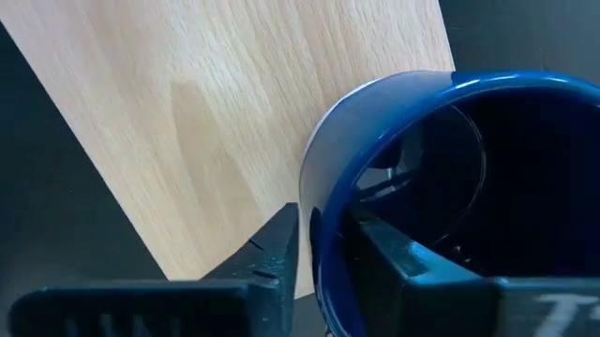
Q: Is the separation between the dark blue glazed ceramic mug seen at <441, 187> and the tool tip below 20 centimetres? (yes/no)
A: yes
